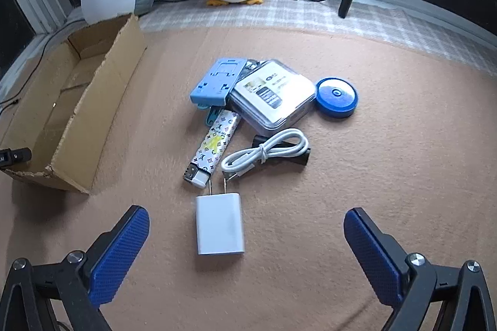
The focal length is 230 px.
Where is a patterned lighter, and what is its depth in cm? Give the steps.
Location: (213, 145)
Edge pixels: (201, 142), (223, 153)
Size in the image = sqrt((223 - 201)^2 + (153 - 142)^2) = 25 px
Actual size ≈ 2.3 cm
Depth = focal length * actual size / size in the image = 230 * 2.3 / 25 = 21.2 cm
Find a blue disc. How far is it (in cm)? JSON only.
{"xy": [337, 97], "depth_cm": 22.8}
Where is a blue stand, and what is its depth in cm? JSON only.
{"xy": [218, 83], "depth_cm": 22.5}
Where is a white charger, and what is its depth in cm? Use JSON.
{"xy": [220, 228], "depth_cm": 16.5}
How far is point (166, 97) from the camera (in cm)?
26.7
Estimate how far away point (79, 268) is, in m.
0.057
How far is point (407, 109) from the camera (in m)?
0.229
